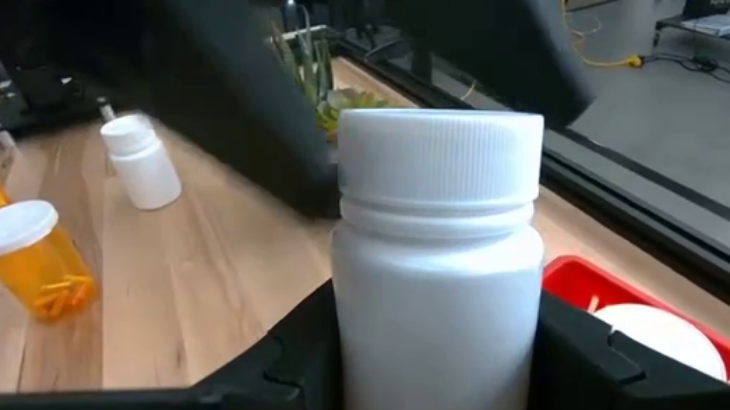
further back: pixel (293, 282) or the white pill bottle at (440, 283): pixel (293, 282)
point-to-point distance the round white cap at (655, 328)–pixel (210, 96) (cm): 16.3
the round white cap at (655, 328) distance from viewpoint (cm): 15.2
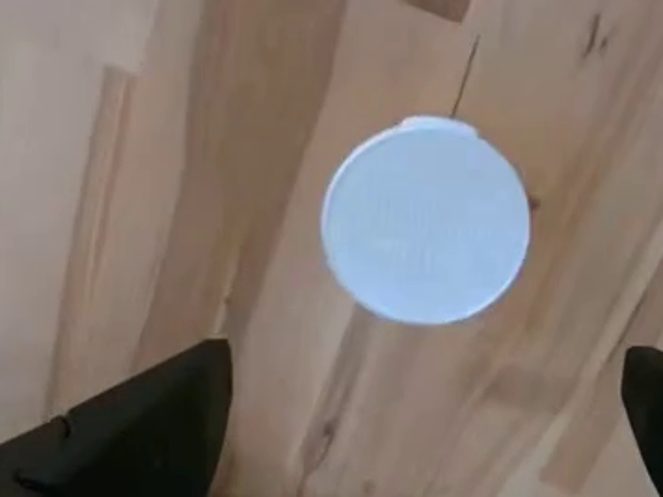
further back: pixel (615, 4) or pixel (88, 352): pixel (88, 352)
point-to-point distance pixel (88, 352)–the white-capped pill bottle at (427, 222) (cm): 15.2
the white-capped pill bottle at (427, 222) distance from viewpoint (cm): 12.9
